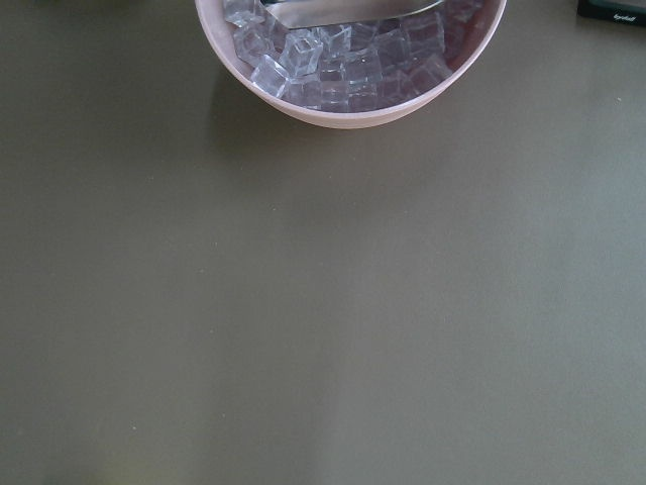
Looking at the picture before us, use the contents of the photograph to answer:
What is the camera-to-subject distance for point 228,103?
0.391 meters

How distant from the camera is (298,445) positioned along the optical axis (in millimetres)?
355

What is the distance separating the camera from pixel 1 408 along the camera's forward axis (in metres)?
0.373

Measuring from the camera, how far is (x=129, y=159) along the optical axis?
1.281 ft

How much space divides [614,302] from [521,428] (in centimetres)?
11.8

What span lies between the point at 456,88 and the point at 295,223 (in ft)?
0.561

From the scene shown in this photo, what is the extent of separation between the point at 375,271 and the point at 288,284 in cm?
7.0

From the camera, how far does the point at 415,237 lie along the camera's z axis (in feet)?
1.204

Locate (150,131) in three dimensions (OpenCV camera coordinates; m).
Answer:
(-0.146, -0.092, 0.392)

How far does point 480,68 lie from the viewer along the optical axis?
14.95 inches

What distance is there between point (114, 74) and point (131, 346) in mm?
230

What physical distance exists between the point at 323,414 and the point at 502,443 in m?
0.134

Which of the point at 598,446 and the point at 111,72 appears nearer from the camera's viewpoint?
the point at 598,446

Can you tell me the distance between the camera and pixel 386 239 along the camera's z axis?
36.8 centimetres

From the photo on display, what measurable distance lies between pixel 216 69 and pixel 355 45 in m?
0.132

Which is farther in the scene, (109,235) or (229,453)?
(109,235)

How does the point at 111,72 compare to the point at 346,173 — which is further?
the point at 111,72

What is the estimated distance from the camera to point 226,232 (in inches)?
14.86

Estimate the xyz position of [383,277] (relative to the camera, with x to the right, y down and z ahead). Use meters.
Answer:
(0.046, 0.028, 0.365)

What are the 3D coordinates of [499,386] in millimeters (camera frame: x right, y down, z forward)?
(131, 109, 350)

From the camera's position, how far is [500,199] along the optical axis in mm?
366
